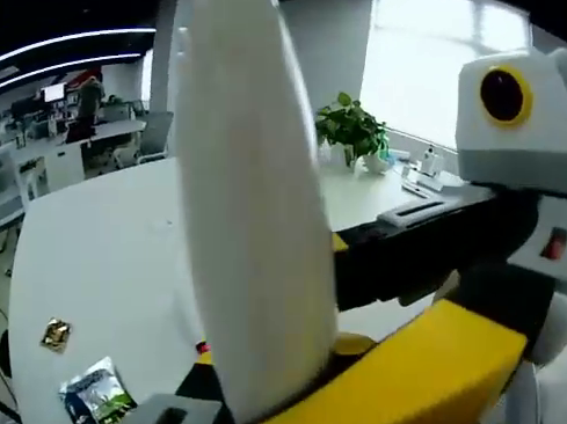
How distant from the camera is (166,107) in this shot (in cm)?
242.5

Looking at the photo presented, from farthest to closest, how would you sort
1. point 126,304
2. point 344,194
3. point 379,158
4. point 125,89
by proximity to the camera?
point 125,89 > point 379,158 > point 344,194 > point 126,304

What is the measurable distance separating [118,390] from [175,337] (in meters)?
0.13

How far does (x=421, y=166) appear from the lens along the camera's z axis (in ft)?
4.71

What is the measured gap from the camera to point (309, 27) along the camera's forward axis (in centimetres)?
242.0

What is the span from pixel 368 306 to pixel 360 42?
276.8 centimetres

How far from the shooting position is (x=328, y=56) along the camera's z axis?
2.41 meters

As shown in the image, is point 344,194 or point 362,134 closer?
point 344,194

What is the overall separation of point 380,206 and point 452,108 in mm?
1844

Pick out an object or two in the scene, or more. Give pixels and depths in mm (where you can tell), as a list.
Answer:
- green-and-silver sachet [94,394]
- white table [111,257]: 435 mm
- potted plant [349,130]: 1032 mm
- small gold wrapper [57,334]

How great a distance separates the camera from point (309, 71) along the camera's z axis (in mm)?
2625

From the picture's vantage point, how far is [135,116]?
3.32 metres

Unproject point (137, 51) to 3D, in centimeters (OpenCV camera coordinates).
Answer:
(-307.9, -341.0, 362.5)

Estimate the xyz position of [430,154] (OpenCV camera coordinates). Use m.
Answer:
(0.972, -0.392, 1.382)

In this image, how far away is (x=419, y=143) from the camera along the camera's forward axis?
2050 mm

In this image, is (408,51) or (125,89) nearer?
(408,51)

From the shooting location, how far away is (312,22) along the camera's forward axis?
93.26 inches
